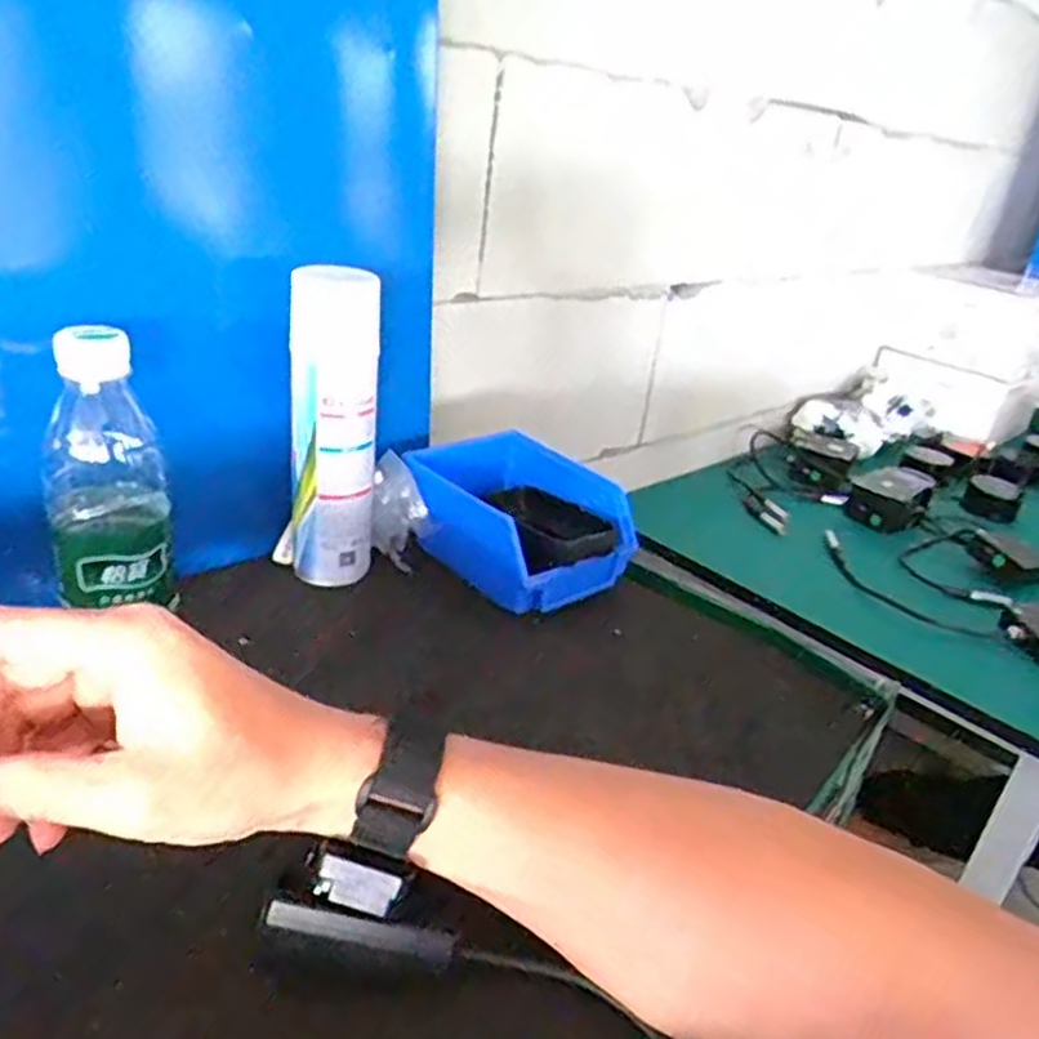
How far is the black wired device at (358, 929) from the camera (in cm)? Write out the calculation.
Edges: (262, 916), (454, 955)
Physical size ≈ 6.9 cm
Size in pixels = √((454 − 262)² + (955 − 916)²) = 196 px
Focal length ≈ 850 px
Distance from the camera = focal length × physical size / size in pixels = 850 × 6.9 / 196 = 29.9 cm
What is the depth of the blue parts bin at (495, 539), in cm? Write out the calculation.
Edges: (417, 539), (638, 539)
Physical size ≈ 15.4 cm
Size in pixels = 638 − 417 = 221 px
Distance from the camera = focal length × physical size / size in pixels = 850 × 15.4 / 221 = 59.2 cm
